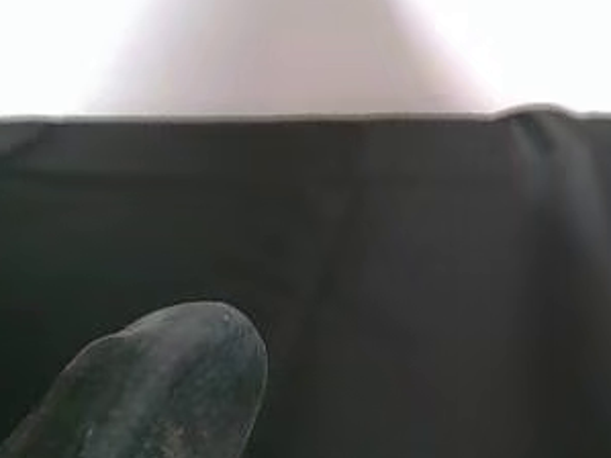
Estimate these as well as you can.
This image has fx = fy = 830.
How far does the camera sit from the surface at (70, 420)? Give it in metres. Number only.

0.071

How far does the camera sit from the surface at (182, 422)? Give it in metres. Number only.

0.079

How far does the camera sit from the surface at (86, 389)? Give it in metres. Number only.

0.074

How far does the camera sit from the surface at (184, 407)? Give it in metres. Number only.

0.080

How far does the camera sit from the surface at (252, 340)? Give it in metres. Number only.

0.103

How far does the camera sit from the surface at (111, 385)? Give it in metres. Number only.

0.074

